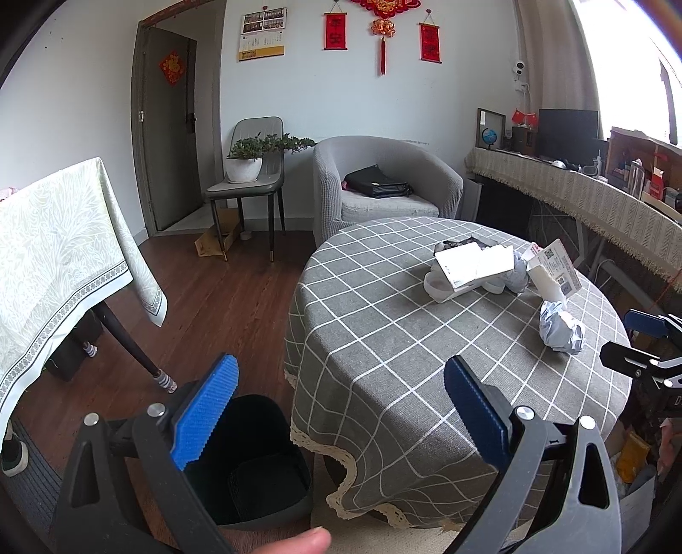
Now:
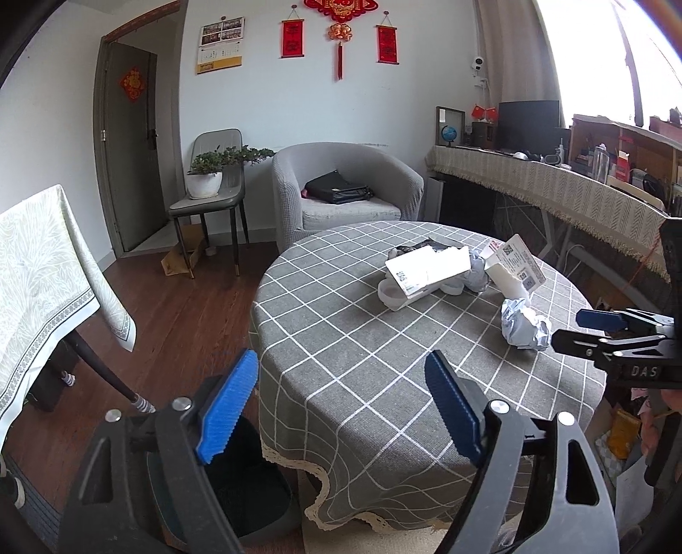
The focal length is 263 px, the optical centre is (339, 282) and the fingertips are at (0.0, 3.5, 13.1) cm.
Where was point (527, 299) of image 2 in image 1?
[563, 303]
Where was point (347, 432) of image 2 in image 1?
[392, 416]
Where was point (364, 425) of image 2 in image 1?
[409, 410]
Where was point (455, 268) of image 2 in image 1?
[500, 267]
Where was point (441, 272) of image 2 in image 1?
[486, 269]
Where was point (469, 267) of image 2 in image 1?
[512, 267]
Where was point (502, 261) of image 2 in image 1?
[543, 264]
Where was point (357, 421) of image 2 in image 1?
[402, 405]
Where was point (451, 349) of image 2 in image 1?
[492, 344]
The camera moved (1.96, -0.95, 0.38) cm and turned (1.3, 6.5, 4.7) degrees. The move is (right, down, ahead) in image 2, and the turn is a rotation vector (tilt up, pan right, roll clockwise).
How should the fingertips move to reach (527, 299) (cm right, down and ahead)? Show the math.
Same point in image 1: (563, 303)
Lens distortion: too large to triangulate
Depth by eye: about 23.4 cm
Right of the camera: about 20.6 cm
Down from the camera: about 1.9 cm
From the fingertips = (right, down, depth) - fingertips = (20.6, 1.9, 23.4) - (0.0, 3.5, 13.1) = (20.6, -1.6, 10.3) cm
Would the fingertips close on that exact spot? no
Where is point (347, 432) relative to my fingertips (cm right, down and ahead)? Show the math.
Same point in image 1: (392, 416)
Lens distortion: too large to triangulate
Depth by eye: about 15.5 cm
Right of the camera: about 0.6 cm
Down from the camera: about 10.0 cm
From the fingertips = (right, down, depth) - fingertips = (0.6, 10.0, 15.5) - (0.0, 3.5, 13.1) = (0.6, 6.5, 2.4) cm
Would the fingertips close on that exact spot? no
